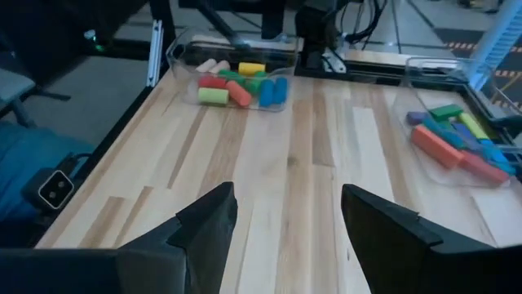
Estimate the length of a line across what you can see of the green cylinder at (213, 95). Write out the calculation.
Physical span ~ 6.3 cm
Endpoints: (198, 94), (228, 97)
Span in pixels = sqrt((228 - 198)**2 + (97 - 94)**2) = 30 px
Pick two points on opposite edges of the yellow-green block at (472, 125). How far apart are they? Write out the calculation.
Physical span ~ 6.7 cm
Endpoints: (460, 113), (485, 138)
Span in pixels = sqrt((485 - 460)**2 + (138 - 113)**2) = 35 px
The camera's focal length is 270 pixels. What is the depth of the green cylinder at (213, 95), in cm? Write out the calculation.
Depth = focal length * physical span / span in pixels = 270 * 6.3 / 30 = 56.7 cm
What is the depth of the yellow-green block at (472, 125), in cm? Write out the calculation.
Depth = focal length * physical span / span in pixels = 270 * 6.7 / 35 = 51.7 cm
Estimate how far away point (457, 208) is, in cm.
41.2
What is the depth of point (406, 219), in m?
0.071
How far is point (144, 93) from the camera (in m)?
0.592
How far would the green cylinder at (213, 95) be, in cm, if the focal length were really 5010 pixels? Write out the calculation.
Depth = focal length * physical span / span in pixels = 5010 * 6.3 / 30 = 1052.1 cm
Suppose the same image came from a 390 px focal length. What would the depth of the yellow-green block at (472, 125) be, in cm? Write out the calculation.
Depth = focal length * physical span / span in pixels = 390 * 6.7 / 35 = 74.7 cm
